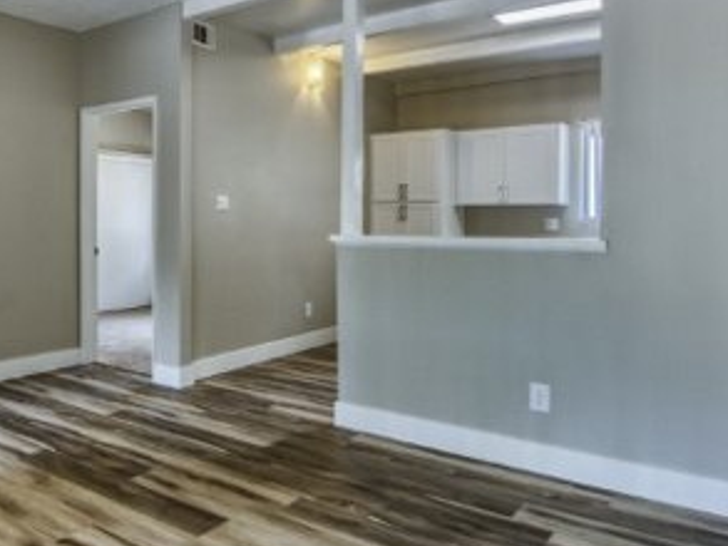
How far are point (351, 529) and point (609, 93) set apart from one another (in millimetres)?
2128

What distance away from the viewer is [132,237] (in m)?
8.53

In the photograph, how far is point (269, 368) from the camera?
512cm

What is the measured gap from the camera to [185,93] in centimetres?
438

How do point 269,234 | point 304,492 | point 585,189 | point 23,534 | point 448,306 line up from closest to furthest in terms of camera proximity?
1. point 23,534
2. point 304,492
3. point 448,306
4. point 269,234
5. point 585,189

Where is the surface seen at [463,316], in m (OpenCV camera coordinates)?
(0.46, 0.21, 3.49)

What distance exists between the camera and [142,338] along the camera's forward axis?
250 inches

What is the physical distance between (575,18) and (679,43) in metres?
2.51

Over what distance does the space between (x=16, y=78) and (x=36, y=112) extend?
28 cm

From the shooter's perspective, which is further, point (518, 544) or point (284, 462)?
point (284, 462)

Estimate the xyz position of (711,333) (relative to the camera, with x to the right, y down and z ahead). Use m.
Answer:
(1.33, 0.23, 2.95)

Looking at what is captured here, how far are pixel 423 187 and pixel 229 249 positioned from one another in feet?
8.05

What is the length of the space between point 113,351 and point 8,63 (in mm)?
2603

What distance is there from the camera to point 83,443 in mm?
3324

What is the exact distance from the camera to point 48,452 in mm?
3160

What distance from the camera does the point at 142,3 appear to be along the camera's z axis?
4.29 m

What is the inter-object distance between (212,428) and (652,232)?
7.78ft

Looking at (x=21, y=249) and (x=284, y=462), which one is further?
(x=21, y=249)

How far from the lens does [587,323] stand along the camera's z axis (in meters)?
3.18

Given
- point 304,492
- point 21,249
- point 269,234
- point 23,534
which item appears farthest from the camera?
point 269,234

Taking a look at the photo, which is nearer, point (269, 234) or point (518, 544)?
point (518, 544)

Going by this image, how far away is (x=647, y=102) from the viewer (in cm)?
302

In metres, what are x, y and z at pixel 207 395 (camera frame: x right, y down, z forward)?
(-1.05, 0.81, 4.31)
